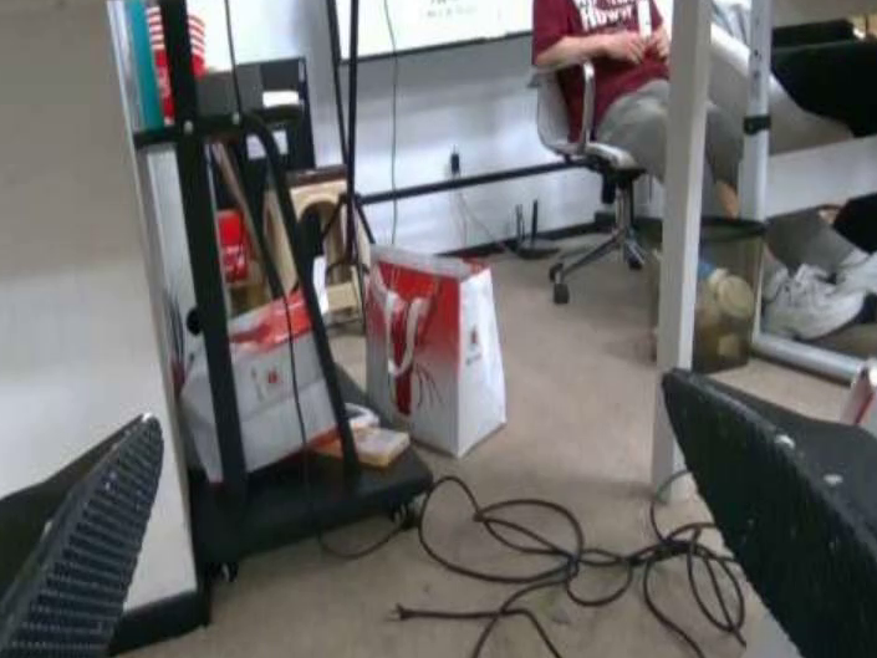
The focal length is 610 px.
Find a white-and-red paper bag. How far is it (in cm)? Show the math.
Position in the image: (433, 346)
Endpoints: (365, 353), (502, 349)
Size in pixels = √((502 − 365)² + (353 − 349)²) = 137 px
Real size ≈ 31.3 cm
Distance from the camera = focal length × real size ÷ size in pixels = 610 × 31.3 ÷ 137 = 139.4 cm
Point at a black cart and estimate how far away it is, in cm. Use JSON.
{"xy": [224, 403], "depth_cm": 99.1}
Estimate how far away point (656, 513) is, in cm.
102.0
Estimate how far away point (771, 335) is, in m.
1.583
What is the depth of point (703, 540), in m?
0.929
